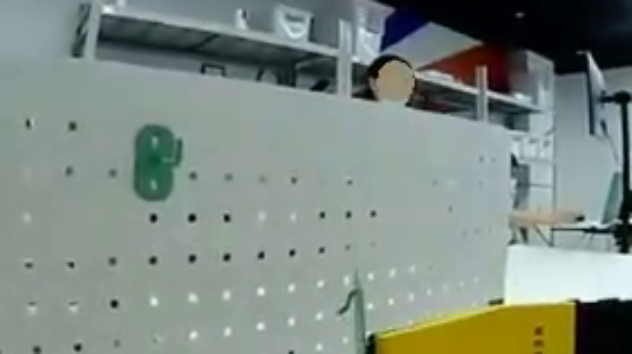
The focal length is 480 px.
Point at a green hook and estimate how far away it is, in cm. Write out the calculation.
Pixel: (155, 160)
Edge pixels: (154, 201), (160, 127)
Apparent size = sqrt((160 - 154)**2 + (201 - 127)**2) = 74 px
Physical size ~ 4.4 cm
Depth = focal length * physical size / apparent size = 480 * 4.4 / 74 = 28.5 cm
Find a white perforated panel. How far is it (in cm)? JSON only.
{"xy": [72, 332], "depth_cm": 22.8}
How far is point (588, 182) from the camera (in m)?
4.889
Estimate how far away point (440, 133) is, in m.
0.439
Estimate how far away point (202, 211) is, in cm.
28.6
